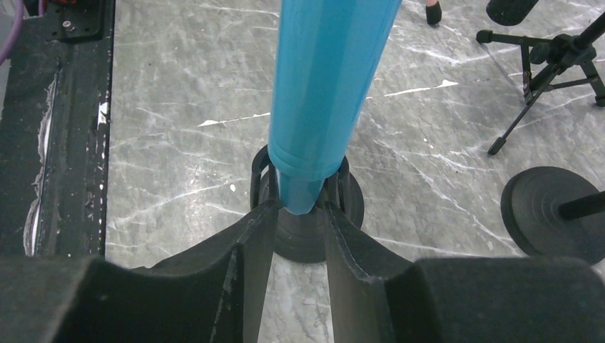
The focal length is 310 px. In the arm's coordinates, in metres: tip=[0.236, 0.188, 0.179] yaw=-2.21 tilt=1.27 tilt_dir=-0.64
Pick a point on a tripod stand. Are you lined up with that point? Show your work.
Tripod stand: at (566, 51)
Going straight down, the gripper lands at: (296, 209)
Offset right in the picture ~ 0.268 m
Offset up in the picture ~ 0.191 m
Picture right, in the arm's axes = (cos(yaw), sin(yaw)) = (cos(-2.21), sin(-2.21)) = (-0.597, -0.803)
Picture up, in the arm's axes = (-sin(yaw), cos(yaw)) = (0.803, -0.597)
Move = offset right * picture right + offset up * picture up = 0.268 * (-0.597, -0.803) + 0.191 * (0.803, -0.597) = (-0.007, -0.329) m
Target = tip + move = (0.236, 0.188) + (-0.007, -0.329) = (0.229, -0.141) m
Length of the move = sqrt((-0.007)**2 + (-0.329)**2) = 0.329 m
Lined up (within 0.02 m)? 0.329 >= 0.02, so no
